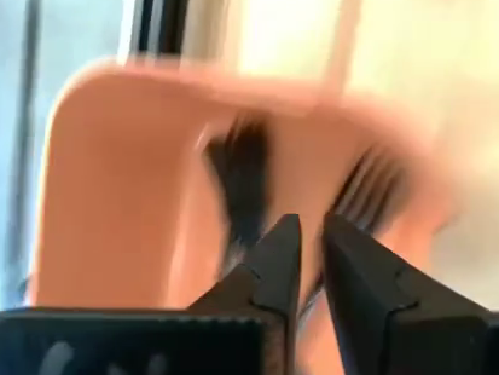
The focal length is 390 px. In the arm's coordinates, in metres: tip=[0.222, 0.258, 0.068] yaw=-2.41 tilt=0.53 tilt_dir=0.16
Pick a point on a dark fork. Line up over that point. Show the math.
Dark fork: at (369, 196)
Where the gripper would land: (377, 195)
Offset right in the image ≈ -0.003 m
Offset up in the image ≈ -0.001 m
Image right, in the arm's axes = (cos(yaw), sin(yaw)) = (cos(-2.41), sin(-2.41)) = (-0.744, -0.668)
Image up, in the arm's axes = (-sin(yaw), cos(yaw)) = (0.668, -0.744)
Move = offset right × image right + offset up × image up = -0.003 × (-0.744, -0.668) + (-0.001) × (0.668, -0.744) = (0.002, 0.003) m
Goal = tip + move = (0.222, 0.258) + (0.002, 0.003) = (0.224, 0.261) m
Length of the move = √(0.002² + 0.003²) = 0.004 m
Lined up before the move (within 0.02 m)? 0.004 < 0.02, so yes
